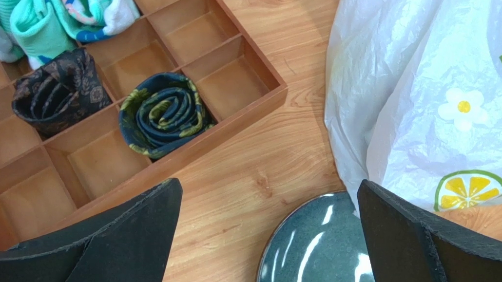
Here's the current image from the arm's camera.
Would the plastic bag @ (x=452, y=100) be cut away before the middle if you cropped the photo bit by bit from its right side?
yes

Scanning the photo from its right edge to its left, does the centre come after or before the dark patterned cloth @ (x=59, y=96)?
before

